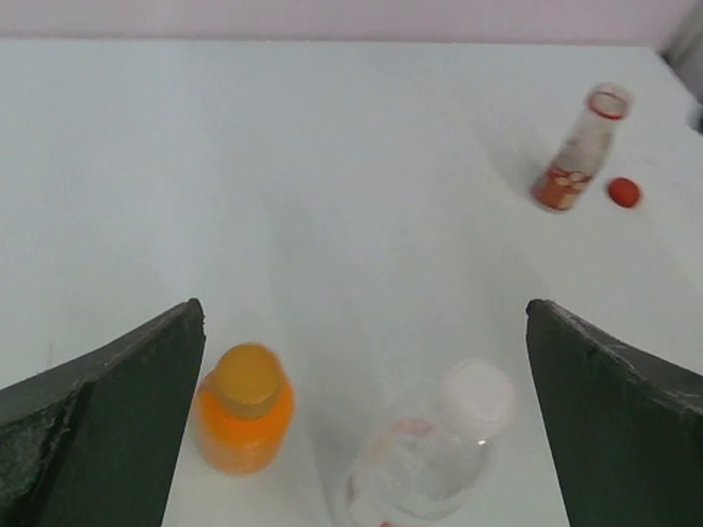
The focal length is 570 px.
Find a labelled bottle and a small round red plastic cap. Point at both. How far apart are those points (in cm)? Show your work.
Labelled bottle: at (416, 472), depth ~ 28.0 cm
Small round red plastic cap: at (622, 189), depth ~ 67.2 cm
Gap across the image ~ 33.0 cm
Depth gap = 67.2 - 28.0 = 39.2 cm
Total distance = sqrt(gap across the image**2 + depth gap**2) = sqrt(33.0**2 + 39.2**2) = 51.2 cm
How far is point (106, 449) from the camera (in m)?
0.094
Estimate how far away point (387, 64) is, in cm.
71.9
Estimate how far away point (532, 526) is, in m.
0.432
